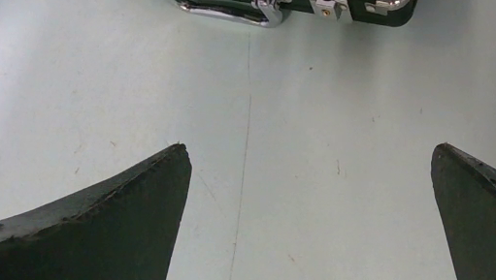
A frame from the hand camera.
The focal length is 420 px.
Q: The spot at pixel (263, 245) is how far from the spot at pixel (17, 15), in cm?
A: 38 centimeters
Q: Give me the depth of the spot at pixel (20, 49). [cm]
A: 45 centimeters
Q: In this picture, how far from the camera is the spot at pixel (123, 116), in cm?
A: 36 centimeters
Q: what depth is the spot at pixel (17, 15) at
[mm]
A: 471 millimeters
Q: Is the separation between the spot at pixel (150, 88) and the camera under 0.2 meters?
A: No
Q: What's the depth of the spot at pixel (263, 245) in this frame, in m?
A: 0.27 meters
